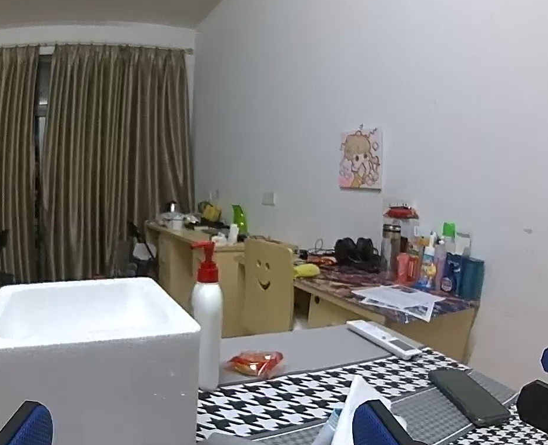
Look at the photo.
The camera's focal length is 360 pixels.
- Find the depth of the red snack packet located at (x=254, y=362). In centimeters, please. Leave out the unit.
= 50.3
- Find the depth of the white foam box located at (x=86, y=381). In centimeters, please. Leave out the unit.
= 19.9
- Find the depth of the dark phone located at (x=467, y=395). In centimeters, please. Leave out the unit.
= 44.5
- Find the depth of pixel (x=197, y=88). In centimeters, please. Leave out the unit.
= 381.7
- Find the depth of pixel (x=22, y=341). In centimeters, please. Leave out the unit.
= 18.2
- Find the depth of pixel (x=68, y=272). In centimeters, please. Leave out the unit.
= 326.6
